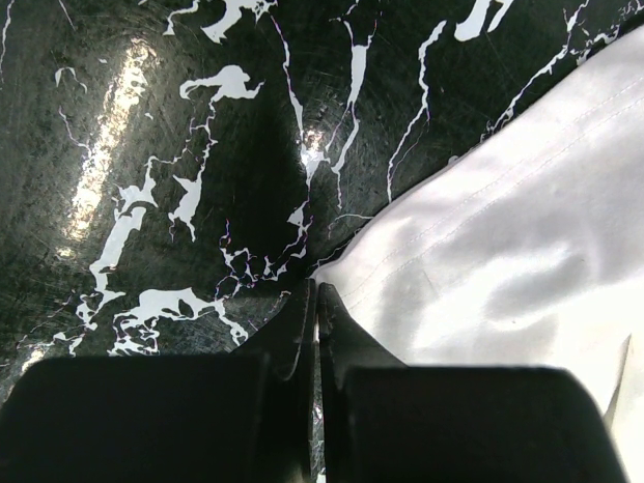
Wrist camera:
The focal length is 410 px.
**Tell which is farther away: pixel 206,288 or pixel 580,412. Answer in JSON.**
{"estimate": "pixel 206,288"}

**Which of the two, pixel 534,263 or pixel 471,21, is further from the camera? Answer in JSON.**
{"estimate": "pixel 534,263"}

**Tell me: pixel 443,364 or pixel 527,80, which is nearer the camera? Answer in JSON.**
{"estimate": "pixel 527,80"}

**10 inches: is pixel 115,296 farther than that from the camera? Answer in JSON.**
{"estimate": false}

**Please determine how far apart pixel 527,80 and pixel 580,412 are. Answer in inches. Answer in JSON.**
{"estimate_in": 5.4}

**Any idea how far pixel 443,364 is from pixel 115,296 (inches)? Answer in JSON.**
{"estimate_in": 5.0}

